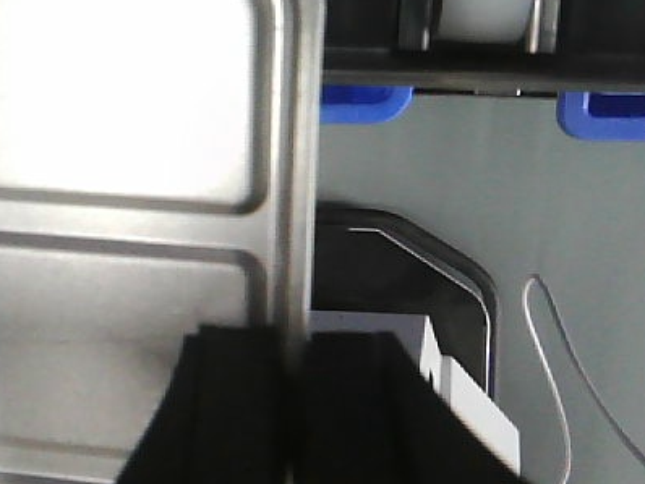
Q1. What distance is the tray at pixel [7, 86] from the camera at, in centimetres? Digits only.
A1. 13.6

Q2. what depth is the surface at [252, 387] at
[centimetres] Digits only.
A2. 10.3

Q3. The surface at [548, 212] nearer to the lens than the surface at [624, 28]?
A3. no

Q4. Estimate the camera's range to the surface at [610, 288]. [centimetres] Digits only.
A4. 102.0

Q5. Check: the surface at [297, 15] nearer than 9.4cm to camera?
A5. no

